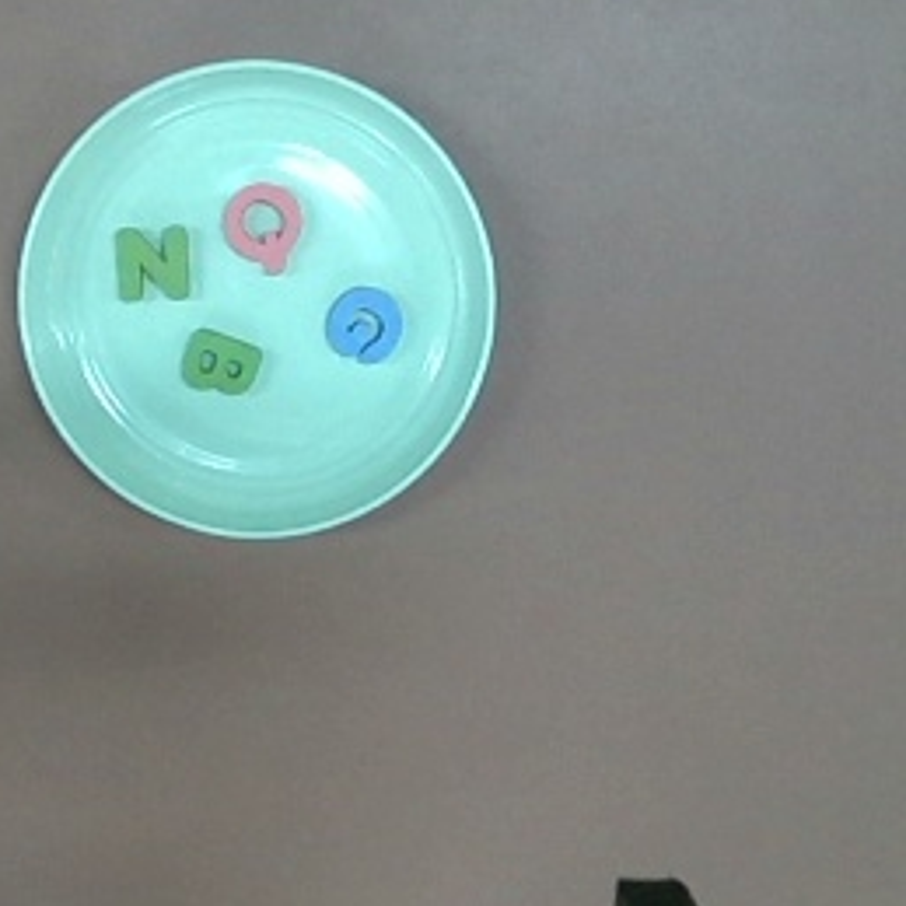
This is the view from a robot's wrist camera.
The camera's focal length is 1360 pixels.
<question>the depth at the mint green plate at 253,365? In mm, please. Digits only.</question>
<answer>585</answer>
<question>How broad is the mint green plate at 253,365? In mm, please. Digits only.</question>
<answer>196</answer>
